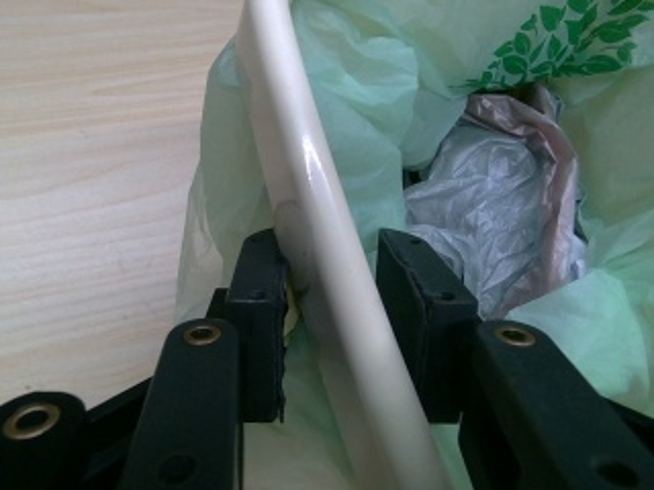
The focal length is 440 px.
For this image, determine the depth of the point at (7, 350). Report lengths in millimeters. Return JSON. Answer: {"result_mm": 178}
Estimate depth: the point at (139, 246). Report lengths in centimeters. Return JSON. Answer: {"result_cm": 21.0}
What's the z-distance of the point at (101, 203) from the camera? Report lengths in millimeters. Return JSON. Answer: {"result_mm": 213}
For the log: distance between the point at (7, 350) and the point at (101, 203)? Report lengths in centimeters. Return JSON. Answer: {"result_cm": 7.8}
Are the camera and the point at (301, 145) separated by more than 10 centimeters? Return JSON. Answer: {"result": false}
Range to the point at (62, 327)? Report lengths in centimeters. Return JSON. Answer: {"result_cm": 18.7}
